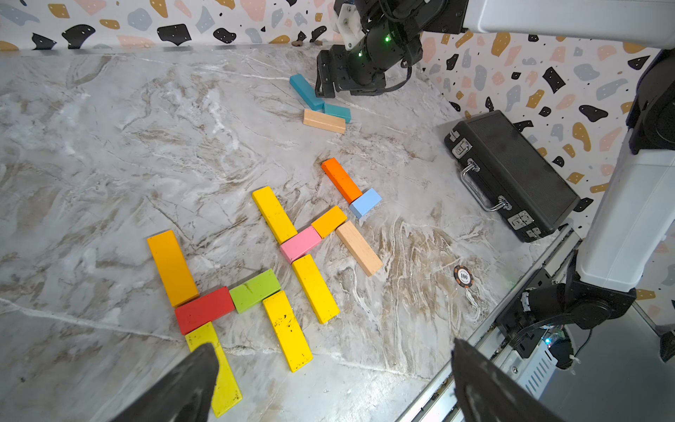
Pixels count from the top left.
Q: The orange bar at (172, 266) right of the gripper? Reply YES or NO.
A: NO
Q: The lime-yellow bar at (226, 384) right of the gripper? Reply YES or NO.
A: NO
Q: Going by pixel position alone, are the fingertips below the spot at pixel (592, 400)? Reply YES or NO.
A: NO
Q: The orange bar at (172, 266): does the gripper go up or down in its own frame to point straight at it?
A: down
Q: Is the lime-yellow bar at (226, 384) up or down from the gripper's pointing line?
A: down
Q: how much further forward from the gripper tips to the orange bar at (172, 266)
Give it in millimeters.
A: 177 mm
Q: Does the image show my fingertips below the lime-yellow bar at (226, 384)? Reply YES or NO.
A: NO
